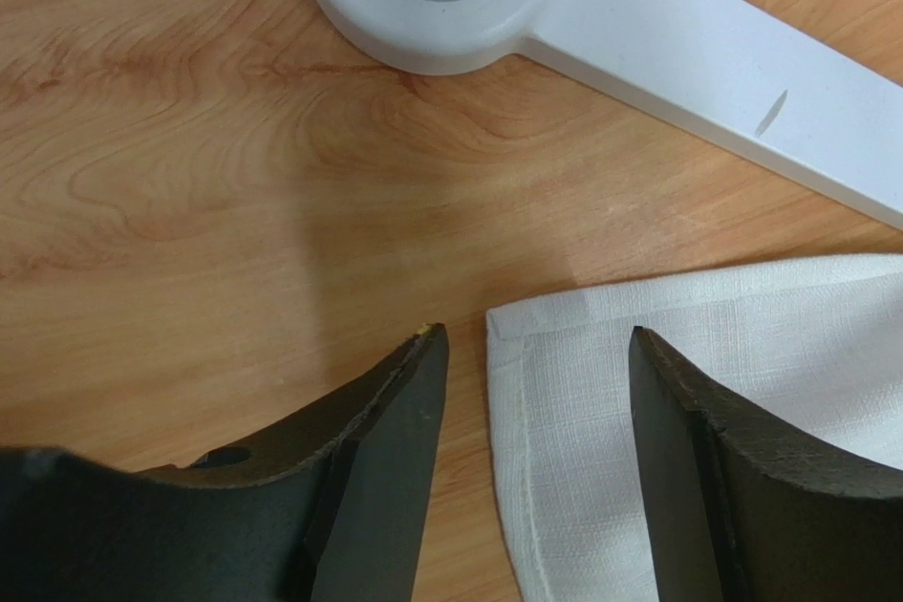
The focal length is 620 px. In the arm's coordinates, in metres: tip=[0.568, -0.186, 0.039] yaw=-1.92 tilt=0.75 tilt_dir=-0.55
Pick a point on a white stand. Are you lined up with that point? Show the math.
White stand: at (797, 100)
Spot straight below the gripper: (525, 323)
Gap right in the picture ≈ 0.064 m
Gap up in the picture ≈ 0.059 m
Picture right, in the arm's axes = (cos(yaw), sin(yaw)) = (cos(-1.92), sin(-1.92)) = (-0.342, -0.940)
Picture up, in the arm's axes = (-sin(yaw), cos(yaw)) = (0.940, -0.342)
Move = gap right × picture right + gap up × picture up = 0.064 × (-0.342, -0.940) + 0.059 × (0.940, -0.342) = (0.034, -0.080) m
Goal = tip + move = (0.568, -0.186) + (0.034, -0.080) = (0.602, -0.266) m
Length of the move = √(0.034² + (-0.080)²) = 0.087 m
Lined up (within 0.02 m)? 0.087 ≥ 0.02, so no
